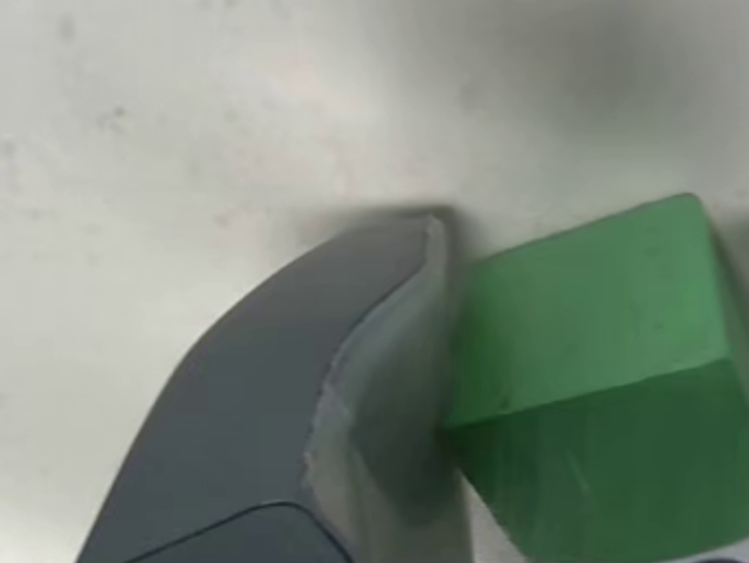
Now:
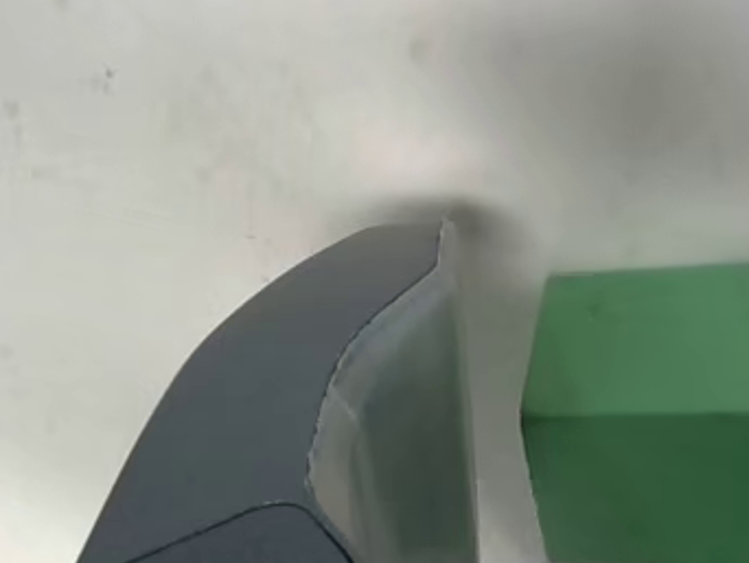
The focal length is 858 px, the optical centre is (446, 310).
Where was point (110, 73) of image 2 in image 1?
[119, 112]
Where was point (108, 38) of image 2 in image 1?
[117, 75]
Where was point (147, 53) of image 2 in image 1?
[162, 92]
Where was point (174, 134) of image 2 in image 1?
[189, 177]
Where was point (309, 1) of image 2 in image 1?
[348, 40]
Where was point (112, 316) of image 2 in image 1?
[116, 361]
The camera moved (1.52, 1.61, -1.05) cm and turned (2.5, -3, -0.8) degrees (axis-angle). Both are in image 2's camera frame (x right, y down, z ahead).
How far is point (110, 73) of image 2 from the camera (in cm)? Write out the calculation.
Match in image 1: (119, 112)
Lens distortion: small
Without the rotation = (119, 112) rotated by (-2.5, 3, 0.8) degrees = (175, 150)
Disparity in y = 150 − 73 = 77 px
Pixels from centre = 150 − 310 = -160 px
Depth = (focal length × move down − pixels from centre × move ahead) / disparity = (858 × 1.61 − (-160) × (-1.05)) / 77 = (1381.38 − 168) / 77 = 1213.38 / 77 = 15.8 cm
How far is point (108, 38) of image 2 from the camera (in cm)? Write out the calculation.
Match in image 1: (117, 75)
Lens distortion: small
Without the rotation = (117, 75) rotated by (-2.5, 3, 0.8) degrees = (174, 115)
Disparity in y = 115 − 38 = 77 px
Pixels from centre = 115 − 310 = -195 px
Depth = (focal length × move down − pixels from centre × move ahead) / disparity = (858 × 1.61 − (-195) × (-1.05)) / 77 = (1381.38 − 204.75) / 77 = 1176.63 / 77 = 15.3 cm
